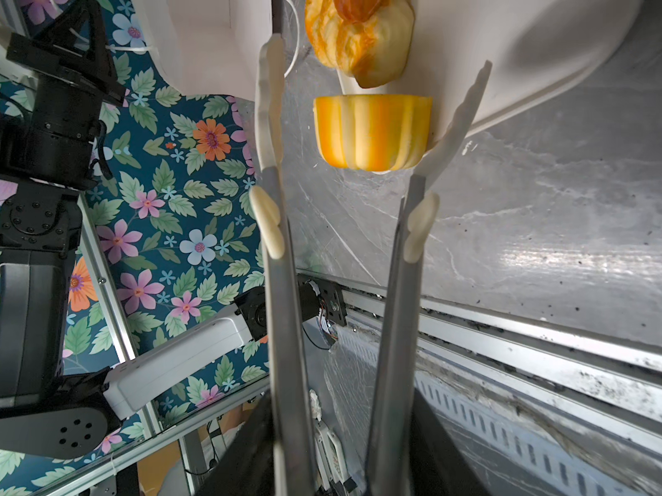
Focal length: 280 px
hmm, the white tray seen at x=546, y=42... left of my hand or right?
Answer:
Right
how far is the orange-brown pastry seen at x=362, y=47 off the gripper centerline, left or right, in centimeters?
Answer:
Right: 1.9 centimeters
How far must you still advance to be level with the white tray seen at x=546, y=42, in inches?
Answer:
4.6 inches
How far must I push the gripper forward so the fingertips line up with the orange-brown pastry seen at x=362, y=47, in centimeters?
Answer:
19.3 centimeters
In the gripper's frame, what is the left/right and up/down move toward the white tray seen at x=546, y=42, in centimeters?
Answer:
Right: 11.3 centimeters and up: 11.0 centimeters
